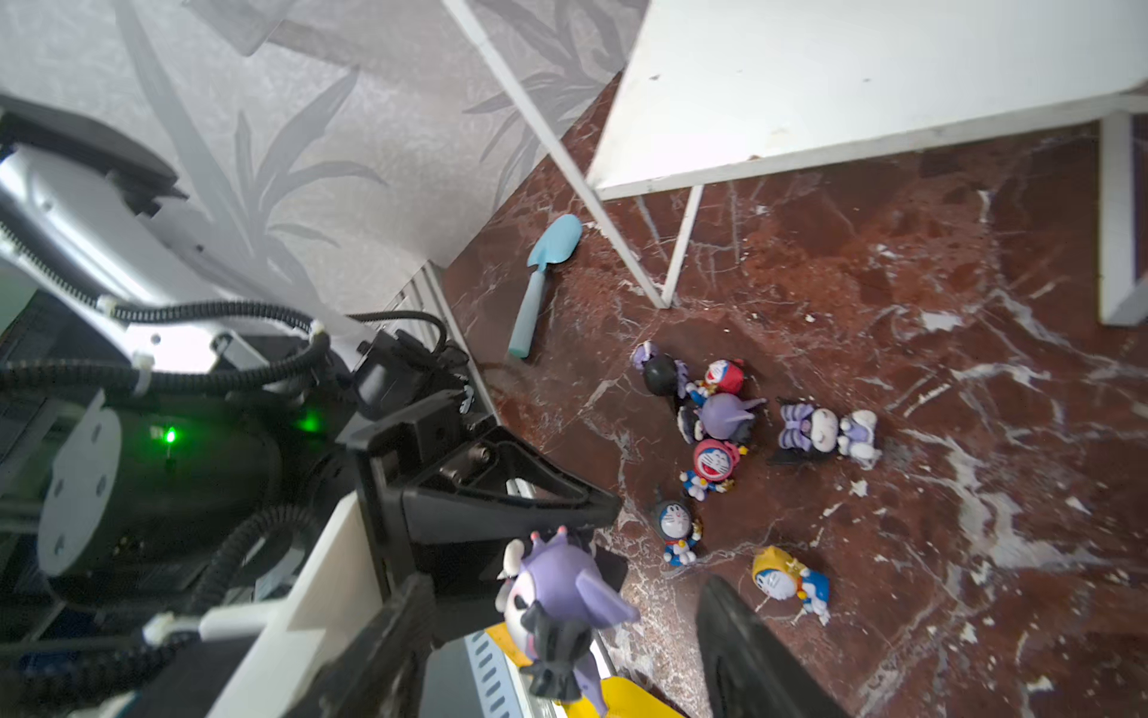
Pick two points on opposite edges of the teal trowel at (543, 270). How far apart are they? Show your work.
Real size ≈ 20.0 cm
Endpoints: (508, 350), (569, 214)
Apparent size = √((569 − 508)² + (350 − 214)²) = 149 px
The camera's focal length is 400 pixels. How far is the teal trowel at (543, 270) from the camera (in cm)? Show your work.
Depth = focal length × real size / apparent size = 400 × 20.0 / 149 = 53.7 cm
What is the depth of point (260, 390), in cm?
22.6
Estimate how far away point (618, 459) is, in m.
0.380
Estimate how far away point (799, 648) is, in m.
0.260
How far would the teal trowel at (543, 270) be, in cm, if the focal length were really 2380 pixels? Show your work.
Depth = focal length × real size / apparent size = 2380 × 20.0 / 149 = 319.5 cm
